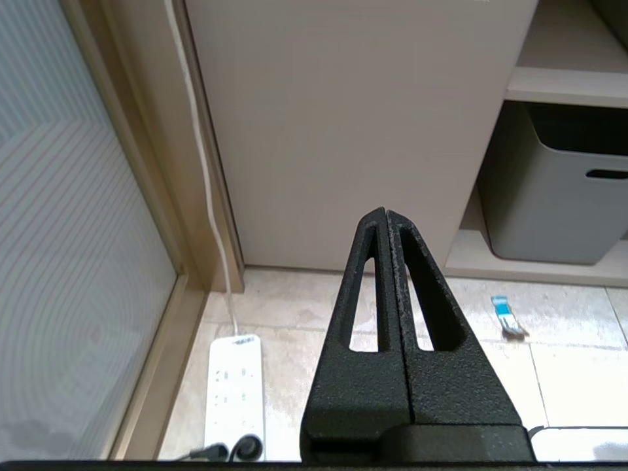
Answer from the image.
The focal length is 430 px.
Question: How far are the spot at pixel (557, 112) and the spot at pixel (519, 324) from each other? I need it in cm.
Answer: Around 47.2 cm, point to point.

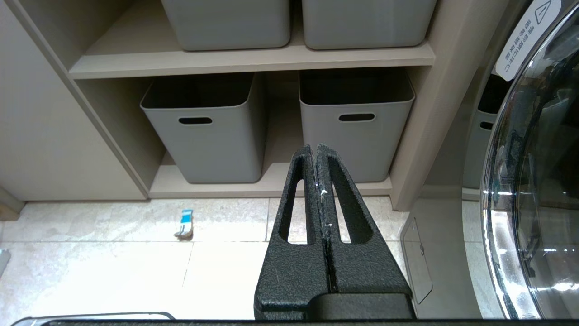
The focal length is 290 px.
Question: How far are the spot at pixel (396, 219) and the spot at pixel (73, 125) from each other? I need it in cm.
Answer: Around 85.0 cm, point to point.

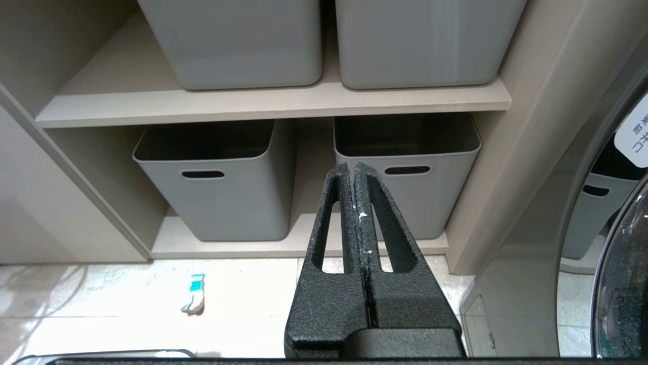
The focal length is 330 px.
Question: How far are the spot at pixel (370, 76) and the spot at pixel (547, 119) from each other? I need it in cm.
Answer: Around 24.0 cm, point to point.

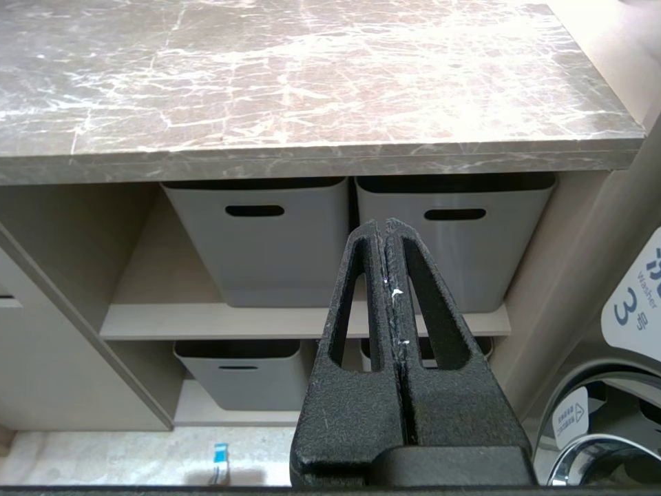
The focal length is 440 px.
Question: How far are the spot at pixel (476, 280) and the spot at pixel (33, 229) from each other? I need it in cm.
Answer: Around 65.8 cm, point to point.

